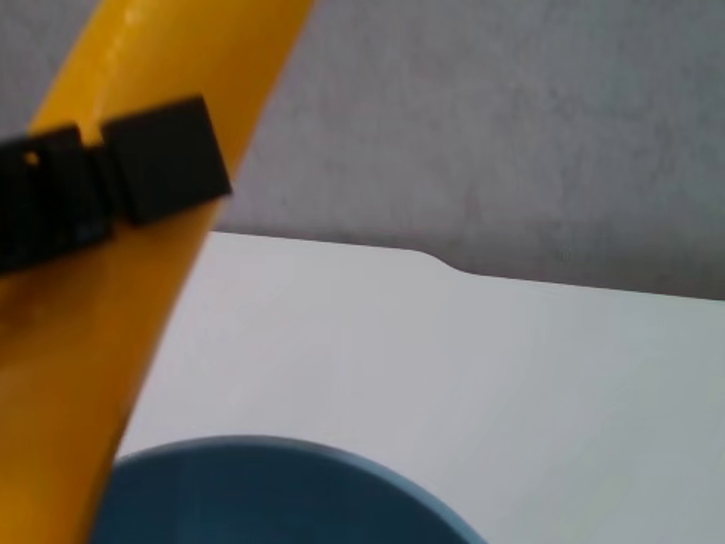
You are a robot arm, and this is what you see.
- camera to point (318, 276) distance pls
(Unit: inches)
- About 24.7in.
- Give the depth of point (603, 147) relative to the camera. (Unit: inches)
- About 21.5in.
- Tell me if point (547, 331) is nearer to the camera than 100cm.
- yes
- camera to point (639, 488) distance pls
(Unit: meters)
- 0.418m, roughly.
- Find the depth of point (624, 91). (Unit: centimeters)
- Estimated at 52.1cm.
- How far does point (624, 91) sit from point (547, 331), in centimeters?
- Around 14.0cm, point to point.
